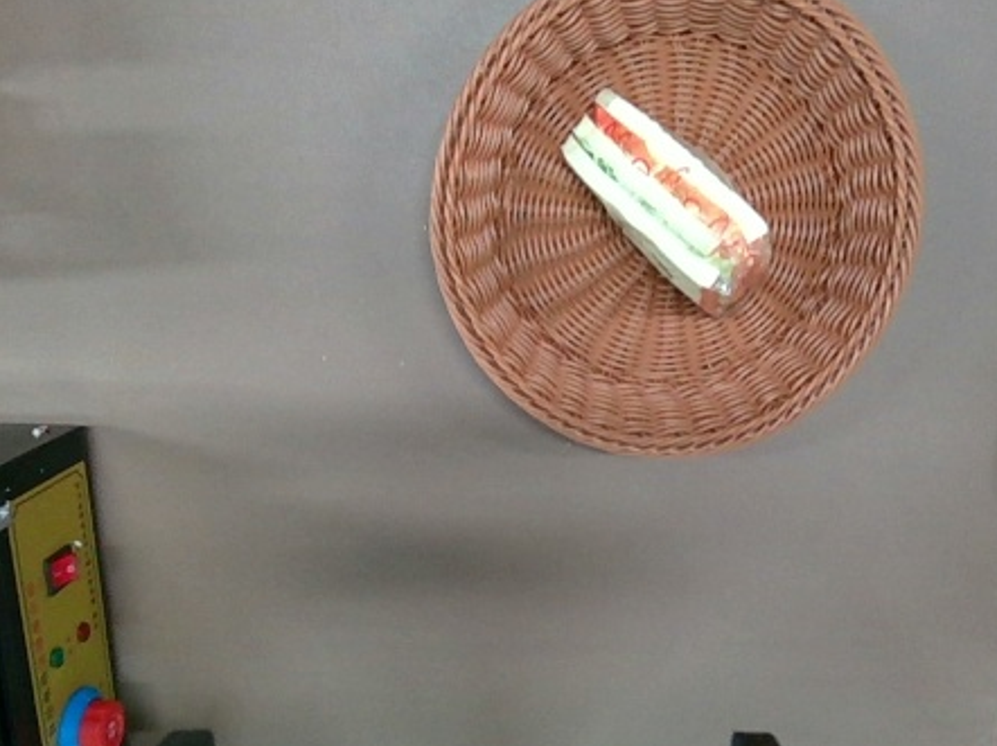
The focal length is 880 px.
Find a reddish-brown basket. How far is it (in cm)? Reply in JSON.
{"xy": [716, 39], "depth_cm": 53.0}
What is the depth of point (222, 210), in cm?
57.1
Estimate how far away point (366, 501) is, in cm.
62.9
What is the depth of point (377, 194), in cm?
56.9
